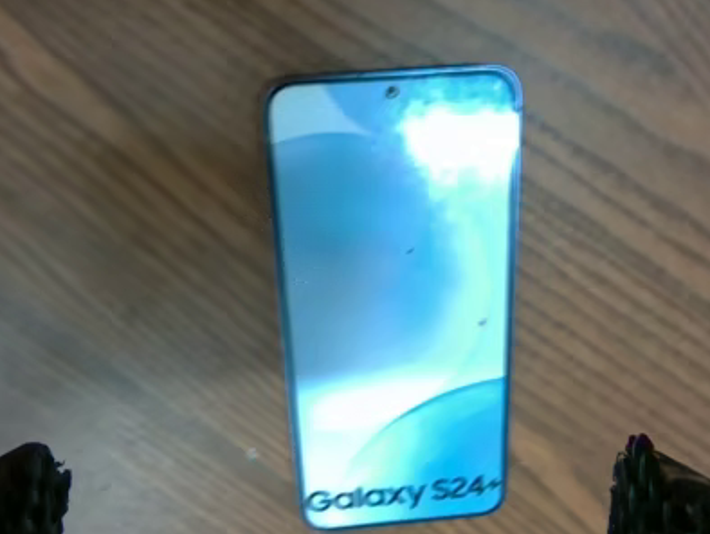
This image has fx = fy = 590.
4 inches of clearance, enough for the phone?
yes
